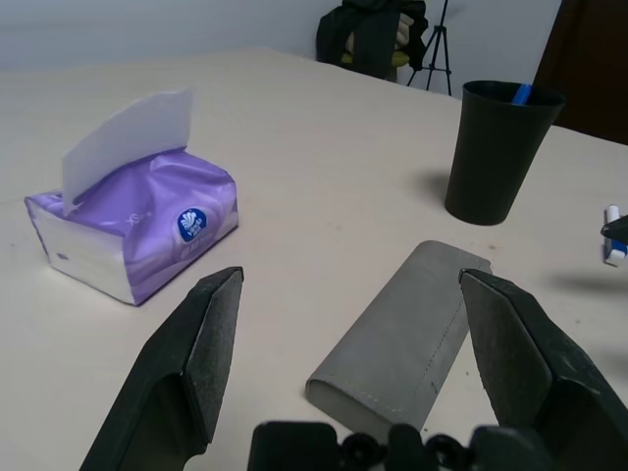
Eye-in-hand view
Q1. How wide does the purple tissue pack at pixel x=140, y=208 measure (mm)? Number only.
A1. 128

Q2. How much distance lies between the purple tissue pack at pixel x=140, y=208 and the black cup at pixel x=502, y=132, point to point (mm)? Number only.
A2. 275

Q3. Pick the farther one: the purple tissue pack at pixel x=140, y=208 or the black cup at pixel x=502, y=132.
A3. black cup

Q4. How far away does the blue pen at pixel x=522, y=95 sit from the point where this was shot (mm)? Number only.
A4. 338

